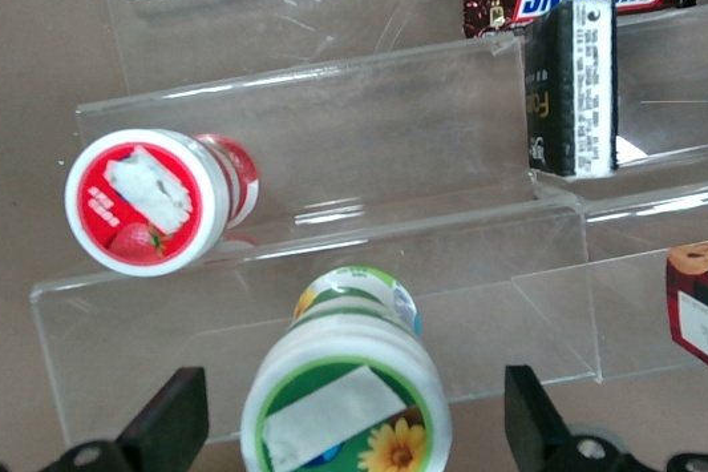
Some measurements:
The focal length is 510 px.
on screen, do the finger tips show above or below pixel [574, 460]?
above
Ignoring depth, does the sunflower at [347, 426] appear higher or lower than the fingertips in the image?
lower
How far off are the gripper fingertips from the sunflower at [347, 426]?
2.6 cm
